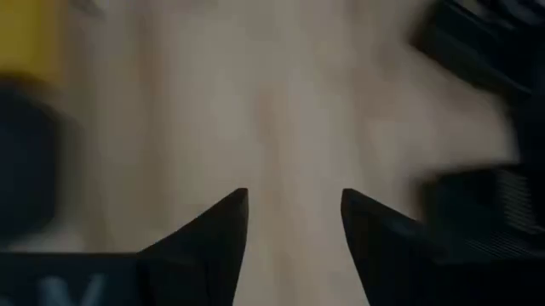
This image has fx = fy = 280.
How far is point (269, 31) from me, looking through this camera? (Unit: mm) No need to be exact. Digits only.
357
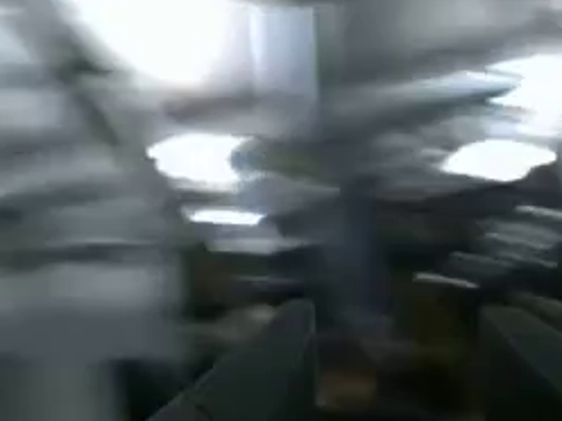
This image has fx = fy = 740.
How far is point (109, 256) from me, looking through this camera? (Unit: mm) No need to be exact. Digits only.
2262
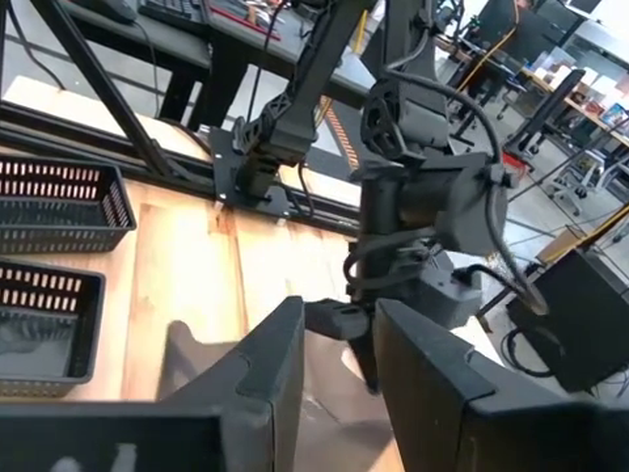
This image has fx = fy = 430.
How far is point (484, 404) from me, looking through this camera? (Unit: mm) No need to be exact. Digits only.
59
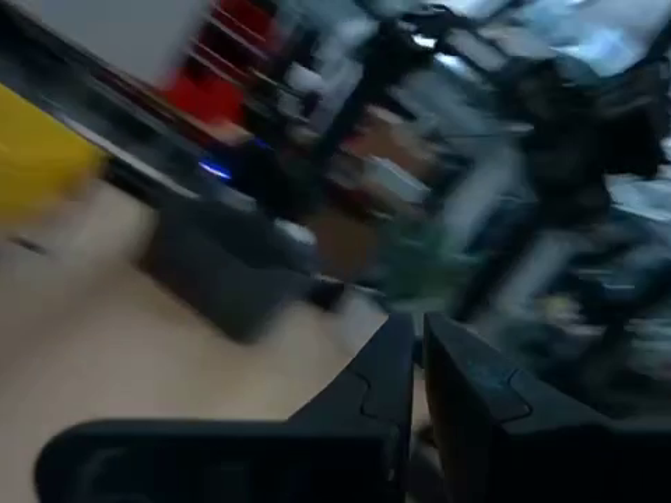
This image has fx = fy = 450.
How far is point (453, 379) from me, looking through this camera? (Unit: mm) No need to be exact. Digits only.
77
